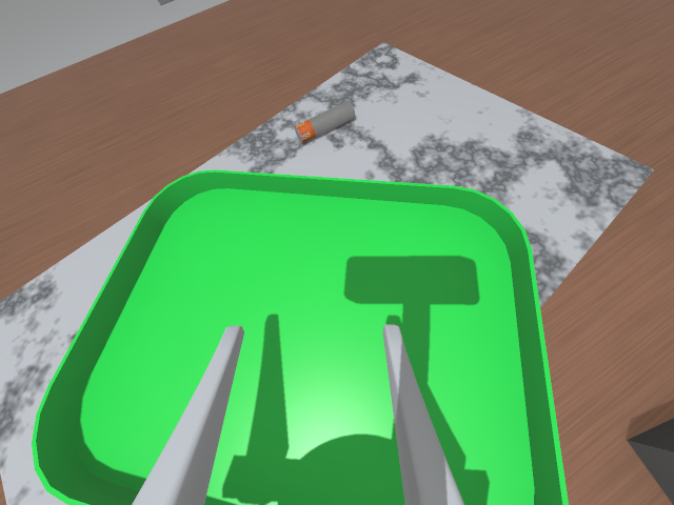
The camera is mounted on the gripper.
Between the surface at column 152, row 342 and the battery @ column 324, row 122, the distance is 195 mm.
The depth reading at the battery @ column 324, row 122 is 208 mm.
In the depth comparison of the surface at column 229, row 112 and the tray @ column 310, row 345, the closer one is the tray @ column 310, row 345.
